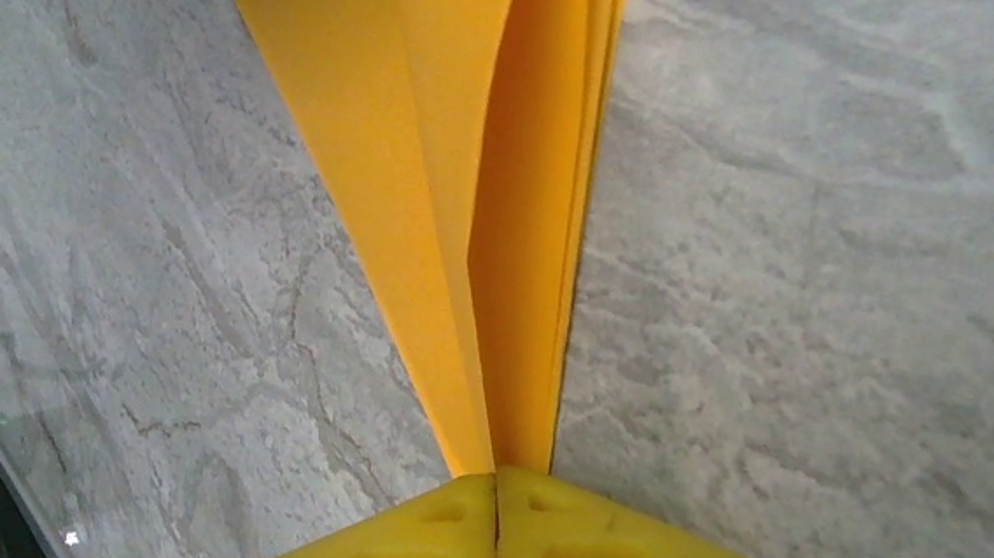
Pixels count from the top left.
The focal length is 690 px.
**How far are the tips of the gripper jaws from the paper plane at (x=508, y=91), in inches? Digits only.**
2.2

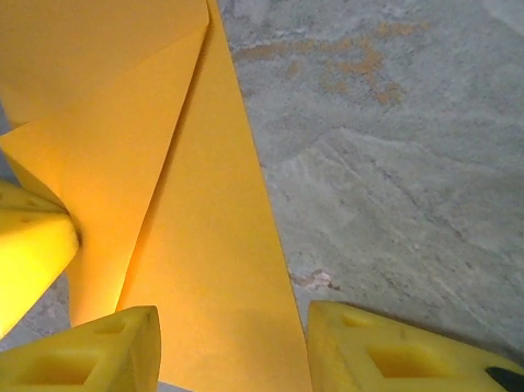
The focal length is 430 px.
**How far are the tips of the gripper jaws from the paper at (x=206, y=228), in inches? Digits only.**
1.0

